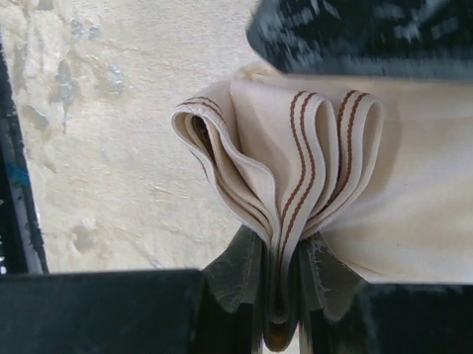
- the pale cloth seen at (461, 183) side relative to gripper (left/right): right
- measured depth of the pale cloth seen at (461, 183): 138mm
